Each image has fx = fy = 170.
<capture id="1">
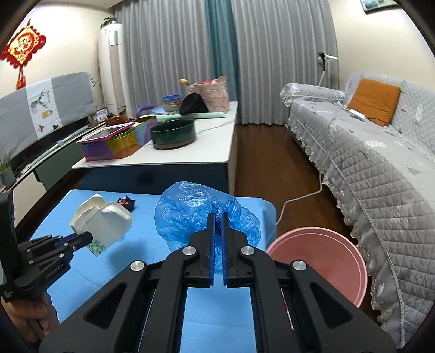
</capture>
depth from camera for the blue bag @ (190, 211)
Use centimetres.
14.4
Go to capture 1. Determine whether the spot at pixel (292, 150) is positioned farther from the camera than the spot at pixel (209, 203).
yes
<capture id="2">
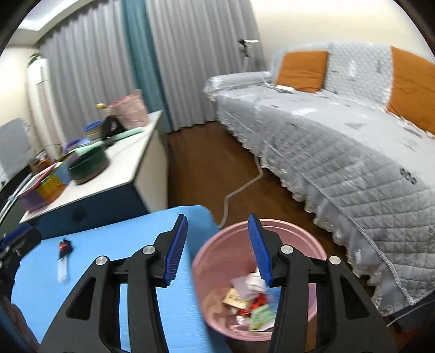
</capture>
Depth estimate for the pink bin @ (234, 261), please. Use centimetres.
37.3
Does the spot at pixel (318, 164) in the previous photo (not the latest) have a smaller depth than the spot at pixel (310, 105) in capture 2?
no
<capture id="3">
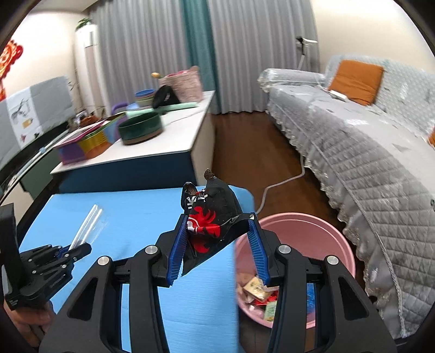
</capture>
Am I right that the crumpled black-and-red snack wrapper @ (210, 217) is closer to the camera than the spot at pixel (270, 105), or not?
yes
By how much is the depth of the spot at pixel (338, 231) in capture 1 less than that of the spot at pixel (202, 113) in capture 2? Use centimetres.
147.2
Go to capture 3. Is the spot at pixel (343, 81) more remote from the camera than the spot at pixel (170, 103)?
yes
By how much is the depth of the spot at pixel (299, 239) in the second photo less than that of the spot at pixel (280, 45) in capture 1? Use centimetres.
117.8
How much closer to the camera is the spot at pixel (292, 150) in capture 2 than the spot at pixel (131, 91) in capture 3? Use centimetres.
126.4
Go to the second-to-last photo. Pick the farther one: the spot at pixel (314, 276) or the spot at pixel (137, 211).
spot at pixel (137, 211)
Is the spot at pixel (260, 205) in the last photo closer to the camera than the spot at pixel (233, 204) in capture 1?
no
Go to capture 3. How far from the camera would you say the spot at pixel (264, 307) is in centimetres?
36.2
